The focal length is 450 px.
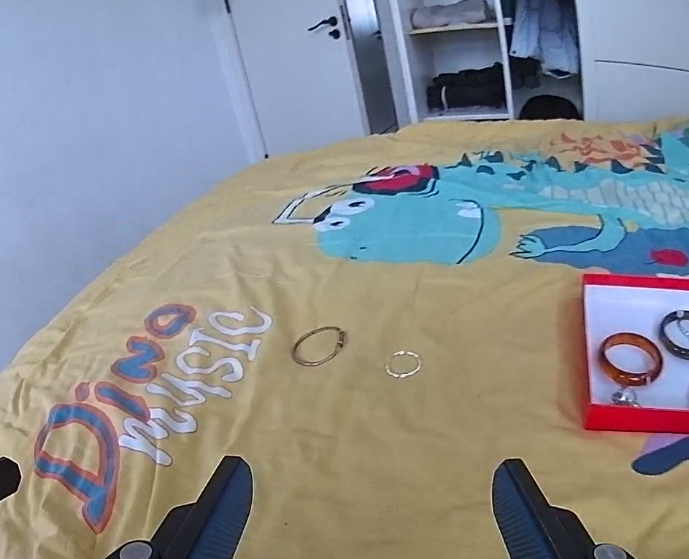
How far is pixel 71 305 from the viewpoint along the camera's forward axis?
87.2 centimetres

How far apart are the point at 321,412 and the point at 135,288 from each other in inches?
22.23

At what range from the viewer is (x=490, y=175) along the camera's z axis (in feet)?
2.968

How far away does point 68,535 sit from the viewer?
0.334 meters

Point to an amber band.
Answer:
(631, 359)

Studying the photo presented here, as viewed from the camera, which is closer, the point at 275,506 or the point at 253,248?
the point at 275,506

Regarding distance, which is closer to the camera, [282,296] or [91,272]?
[282,296]

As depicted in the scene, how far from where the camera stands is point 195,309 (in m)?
0.689

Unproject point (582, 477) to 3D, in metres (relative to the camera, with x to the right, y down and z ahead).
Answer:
(0.198, 0.159, 0.309)

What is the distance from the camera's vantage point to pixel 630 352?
413 millimetres

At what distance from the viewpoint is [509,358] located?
0.455 metres

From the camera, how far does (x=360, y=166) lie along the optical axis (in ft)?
3.818

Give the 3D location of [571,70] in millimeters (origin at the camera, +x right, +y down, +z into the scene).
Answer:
(805, -806, 1382)

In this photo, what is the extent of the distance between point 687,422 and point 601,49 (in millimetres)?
1502

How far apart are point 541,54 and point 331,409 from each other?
156.1cm

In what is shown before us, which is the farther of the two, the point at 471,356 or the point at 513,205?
the point at 513,205

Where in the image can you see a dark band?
[687, 335]

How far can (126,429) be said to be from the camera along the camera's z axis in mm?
466

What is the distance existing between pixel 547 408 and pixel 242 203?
91.9cm
